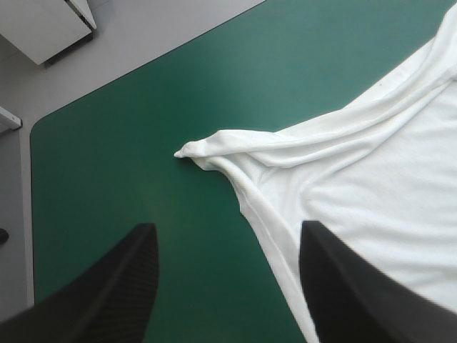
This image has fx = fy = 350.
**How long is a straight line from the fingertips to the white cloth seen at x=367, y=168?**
Around 36.0cm

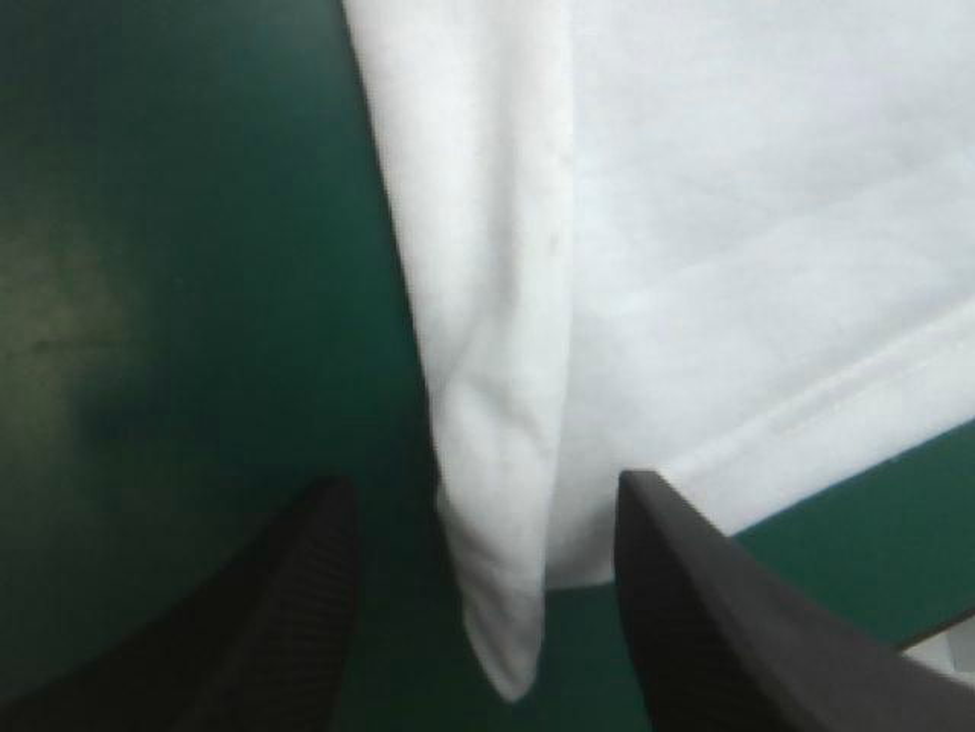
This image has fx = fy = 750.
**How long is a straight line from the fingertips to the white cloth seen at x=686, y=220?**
Around 5.9cm

